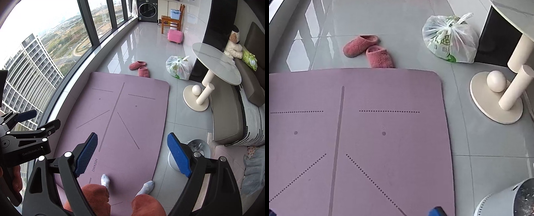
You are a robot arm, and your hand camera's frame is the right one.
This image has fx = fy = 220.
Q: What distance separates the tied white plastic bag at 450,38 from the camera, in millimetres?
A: 1143 millimetres
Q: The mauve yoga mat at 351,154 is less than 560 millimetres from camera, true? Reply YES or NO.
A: NO
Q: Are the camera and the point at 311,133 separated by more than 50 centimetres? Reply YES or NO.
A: YES
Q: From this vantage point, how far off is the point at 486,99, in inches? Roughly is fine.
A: 44 inches
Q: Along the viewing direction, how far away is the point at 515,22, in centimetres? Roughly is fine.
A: 64 centimetres
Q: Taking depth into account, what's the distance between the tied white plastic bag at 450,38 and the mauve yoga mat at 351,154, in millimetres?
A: 789 millimetres
